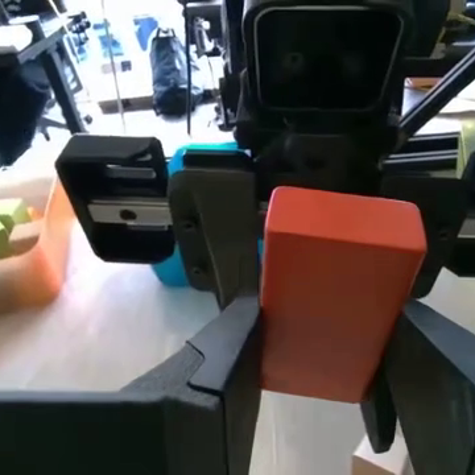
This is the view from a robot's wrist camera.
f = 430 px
> Set the gripper width for the orange-red block located at (345, 239): how wide is it? Tell me briefly.
Something like 2.7cm.
